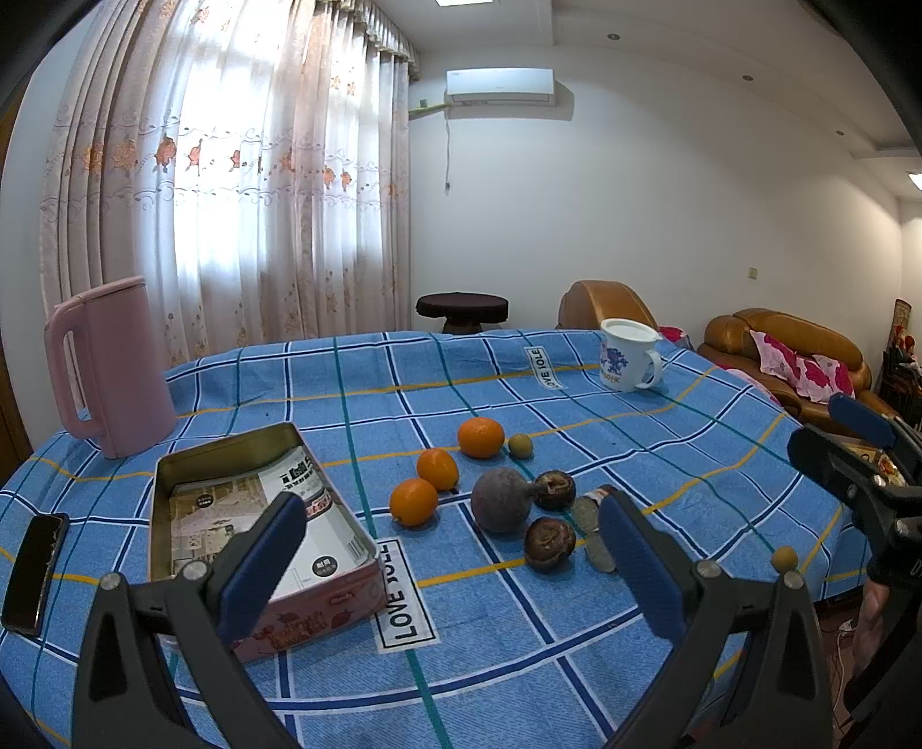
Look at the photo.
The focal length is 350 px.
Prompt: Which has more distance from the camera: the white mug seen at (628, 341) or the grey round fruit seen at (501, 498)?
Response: white mug

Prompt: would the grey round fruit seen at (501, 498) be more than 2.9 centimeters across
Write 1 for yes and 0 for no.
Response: 1

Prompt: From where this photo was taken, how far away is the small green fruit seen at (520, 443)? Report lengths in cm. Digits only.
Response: 35.3

